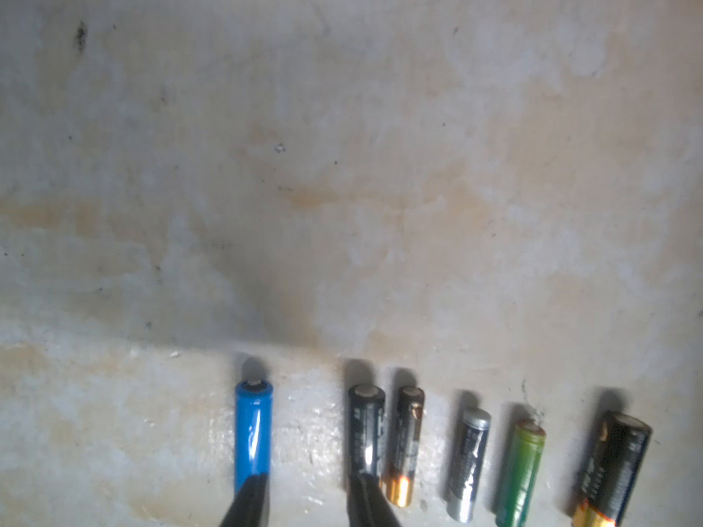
To bring the tool in line with the blue battery, nudge it left.
Ignoring sideways offset, the blue battery is ahead of the fingertips along the tool axis by 1.3 inches.
In the tool frame, the blue battery's up/down displacement from the approach line is 0.1 inches up.
